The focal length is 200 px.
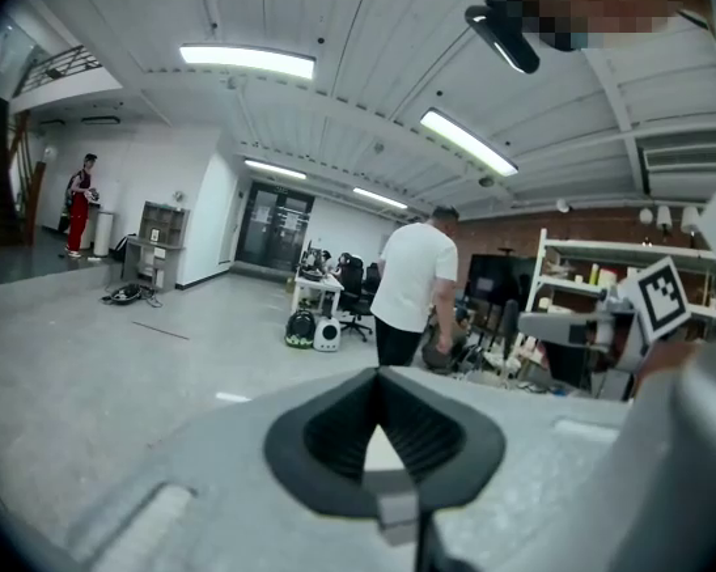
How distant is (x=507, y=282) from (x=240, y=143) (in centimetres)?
585.7

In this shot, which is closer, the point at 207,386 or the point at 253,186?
the point at 207,386

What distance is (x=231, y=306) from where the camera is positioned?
3077mm

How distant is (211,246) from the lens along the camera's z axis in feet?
12.333

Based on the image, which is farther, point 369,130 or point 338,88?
point 369,130

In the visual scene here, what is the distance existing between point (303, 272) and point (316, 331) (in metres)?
0.832

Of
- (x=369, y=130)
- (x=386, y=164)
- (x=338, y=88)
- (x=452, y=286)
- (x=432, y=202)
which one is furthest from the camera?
(x=432, y=202)

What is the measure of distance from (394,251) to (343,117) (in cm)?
208.4

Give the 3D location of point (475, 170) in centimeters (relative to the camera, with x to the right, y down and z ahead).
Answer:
(190.7, -185.6, 258.1)

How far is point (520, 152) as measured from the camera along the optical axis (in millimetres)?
1795

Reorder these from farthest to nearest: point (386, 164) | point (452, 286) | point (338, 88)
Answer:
point (386, 164) > point (338, 88) > point (452, 286)

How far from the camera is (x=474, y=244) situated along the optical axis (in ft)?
12.494

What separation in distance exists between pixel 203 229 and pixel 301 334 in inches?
117.10

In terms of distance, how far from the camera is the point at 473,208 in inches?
151.96

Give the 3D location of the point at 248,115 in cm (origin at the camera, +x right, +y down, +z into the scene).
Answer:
(-187.9, -278.4, 238.0)

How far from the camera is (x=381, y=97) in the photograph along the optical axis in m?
1.744

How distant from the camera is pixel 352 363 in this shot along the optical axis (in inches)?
96.85

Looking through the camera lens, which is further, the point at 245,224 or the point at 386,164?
the point at 245,224

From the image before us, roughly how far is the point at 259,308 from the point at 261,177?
12.079 feet

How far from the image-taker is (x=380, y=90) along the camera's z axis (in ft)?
5.409

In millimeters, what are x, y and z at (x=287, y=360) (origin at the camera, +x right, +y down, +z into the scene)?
(-816, 868, 2170)

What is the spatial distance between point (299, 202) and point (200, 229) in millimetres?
2889

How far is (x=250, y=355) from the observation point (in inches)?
80.42
